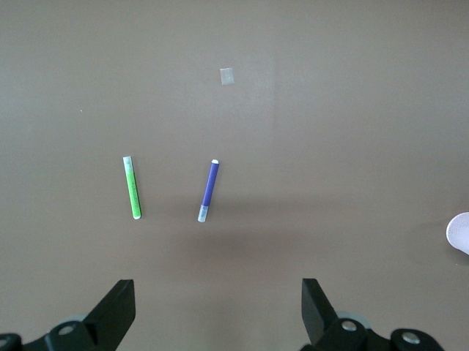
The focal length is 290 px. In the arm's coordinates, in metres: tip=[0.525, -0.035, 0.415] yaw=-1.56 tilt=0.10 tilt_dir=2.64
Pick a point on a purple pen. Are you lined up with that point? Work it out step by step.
Purple pen: at (214, 168)
Spot straight below the gripper: (242, 173)
Offset right in the image ≈ -0.054 m
Offset up in the image ≈ 0.013 m
Image right, in the arm's axes = (cos(yaw), sin(yaw)) = (cos(-1.56), sin(-1.56)) = (0.011, -1.000)
Image up, in the arm's axes = (-sin(yaw), cos(yaw)) = (1.000, 0.011)
Move = offset right × image right + offset up × image up = -0.054 × (0.011, -1.000) + 0.013 × (1.000, 0.011) = (0.012, 0.054) m
Goal = tip + move = (0.525, -0.035) + (0.012, 0.054) = (0.537, 0.019) m
Length of the move = √(0.012² + 0.054²) = 0.055 m
Lined up (within 0.02 m)? 0.055 ≥ 0.02, so no
